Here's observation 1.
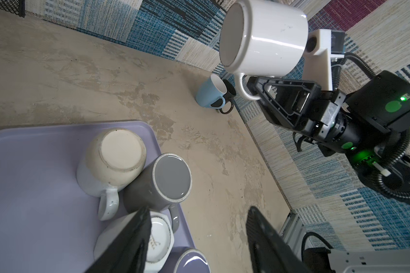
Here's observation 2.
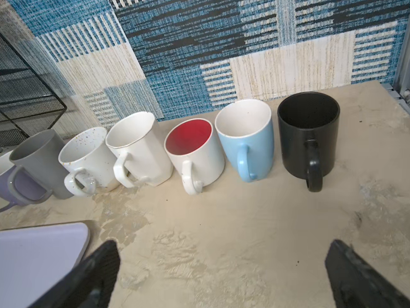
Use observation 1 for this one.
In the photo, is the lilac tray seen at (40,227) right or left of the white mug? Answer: Left.
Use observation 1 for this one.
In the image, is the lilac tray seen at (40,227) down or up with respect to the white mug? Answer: Down.
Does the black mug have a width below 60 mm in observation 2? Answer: No.
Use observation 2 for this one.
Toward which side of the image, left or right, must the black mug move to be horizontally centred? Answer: Left.
